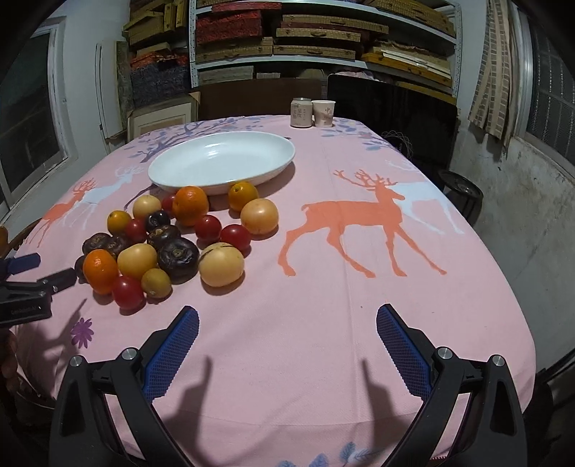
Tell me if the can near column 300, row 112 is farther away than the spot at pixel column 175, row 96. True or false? False.
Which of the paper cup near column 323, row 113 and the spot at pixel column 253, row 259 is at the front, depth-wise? Pretty sure it's the spot at pixel column 253, row 259.
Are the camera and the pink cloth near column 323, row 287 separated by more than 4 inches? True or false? True.
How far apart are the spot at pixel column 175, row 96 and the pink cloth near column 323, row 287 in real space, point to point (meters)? Somewhere around 1.778 meters.
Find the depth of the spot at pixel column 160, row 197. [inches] 11.9 inches or so.
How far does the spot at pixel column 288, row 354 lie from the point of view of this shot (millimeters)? About 143 millimeters.
